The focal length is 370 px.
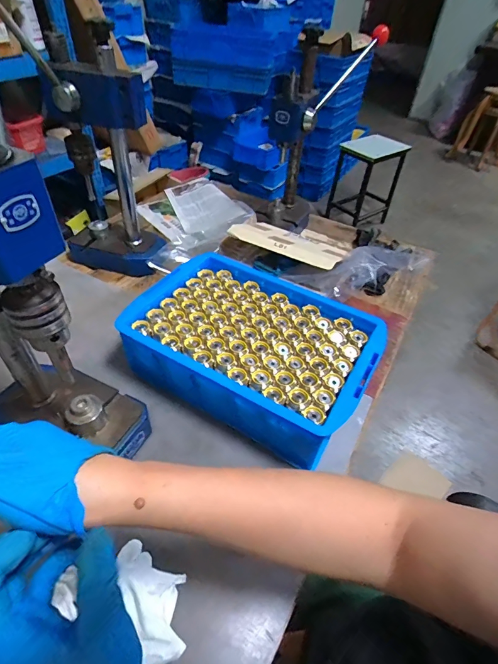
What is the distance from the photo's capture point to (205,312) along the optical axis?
1.927 ft

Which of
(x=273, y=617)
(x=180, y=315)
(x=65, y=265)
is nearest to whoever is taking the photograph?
(x=273, y=617)

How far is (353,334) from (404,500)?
299mm

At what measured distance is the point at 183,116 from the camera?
2097mm

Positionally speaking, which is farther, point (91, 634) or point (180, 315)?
point (180, 315)

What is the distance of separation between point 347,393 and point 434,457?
2.997ft

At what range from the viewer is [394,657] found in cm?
31.0

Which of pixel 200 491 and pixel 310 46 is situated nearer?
pixel 200 491

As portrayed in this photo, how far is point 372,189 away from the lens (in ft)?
7.02

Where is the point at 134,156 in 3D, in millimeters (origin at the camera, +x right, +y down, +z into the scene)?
(-507, -773, 1625)

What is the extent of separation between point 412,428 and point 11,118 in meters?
1.76

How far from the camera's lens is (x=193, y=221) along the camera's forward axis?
1.00 meters

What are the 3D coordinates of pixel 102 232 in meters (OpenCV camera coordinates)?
(-0.332, -0.225, 0.832)

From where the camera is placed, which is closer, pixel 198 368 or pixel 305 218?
pixel 198 368

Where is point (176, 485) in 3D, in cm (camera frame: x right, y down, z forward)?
(-4.8, 10.2, 24.3)

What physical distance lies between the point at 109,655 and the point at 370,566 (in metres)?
0.18

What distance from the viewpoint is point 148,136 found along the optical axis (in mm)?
1585

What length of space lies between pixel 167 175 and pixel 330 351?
55.90 inches

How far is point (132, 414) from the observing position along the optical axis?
489 mm

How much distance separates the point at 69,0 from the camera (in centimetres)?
110.3

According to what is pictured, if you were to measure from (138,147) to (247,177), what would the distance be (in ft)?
2.09

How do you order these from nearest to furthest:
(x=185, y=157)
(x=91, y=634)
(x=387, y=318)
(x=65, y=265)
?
(x=91, y=634)
(x=387, y=318)
(x=65, y=265)
(x=185, y=157)

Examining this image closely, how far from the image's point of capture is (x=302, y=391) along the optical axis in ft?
1.57
